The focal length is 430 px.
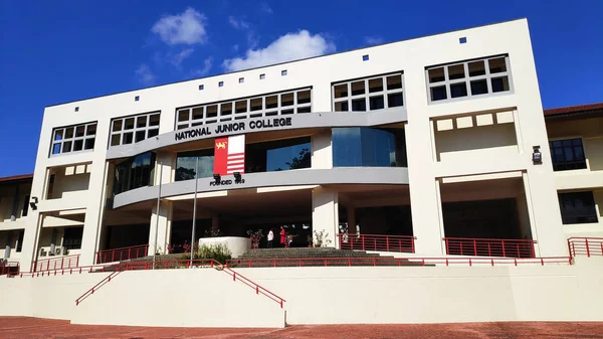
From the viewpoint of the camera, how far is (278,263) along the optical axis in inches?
713

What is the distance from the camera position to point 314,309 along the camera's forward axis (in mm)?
15391

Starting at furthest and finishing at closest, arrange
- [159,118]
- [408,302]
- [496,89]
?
[159,118] > [496,89] > [408,302]

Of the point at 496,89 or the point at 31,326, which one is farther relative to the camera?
the point at 496,89

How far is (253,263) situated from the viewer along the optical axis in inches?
715

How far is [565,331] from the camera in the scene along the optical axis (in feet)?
40.4

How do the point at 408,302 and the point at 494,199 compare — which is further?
the point at 494,199

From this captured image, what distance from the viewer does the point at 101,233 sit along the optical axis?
2667 centimetres

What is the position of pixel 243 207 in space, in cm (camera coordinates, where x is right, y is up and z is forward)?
(-364, -240, 2714)

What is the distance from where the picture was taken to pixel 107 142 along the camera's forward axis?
2798 cm

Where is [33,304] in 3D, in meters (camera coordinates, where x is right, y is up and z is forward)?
(-13.81, -6.95, 22.23)

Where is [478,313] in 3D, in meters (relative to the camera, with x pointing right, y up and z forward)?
(6.14, -4.97, 14.92)

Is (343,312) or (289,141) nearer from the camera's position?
(343,312)

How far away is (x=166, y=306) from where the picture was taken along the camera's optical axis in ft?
53.3

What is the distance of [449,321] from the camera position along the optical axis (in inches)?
585

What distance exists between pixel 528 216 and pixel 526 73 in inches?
271

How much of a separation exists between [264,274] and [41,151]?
22.1m

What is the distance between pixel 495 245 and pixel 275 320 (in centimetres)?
1539

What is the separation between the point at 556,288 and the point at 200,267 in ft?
43.4

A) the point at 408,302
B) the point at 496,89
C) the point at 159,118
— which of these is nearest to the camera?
the point at 408,302

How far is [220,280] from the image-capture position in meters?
16.0

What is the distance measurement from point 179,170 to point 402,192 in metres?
13.1

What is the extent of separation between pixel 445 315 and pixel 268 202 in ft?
42.5
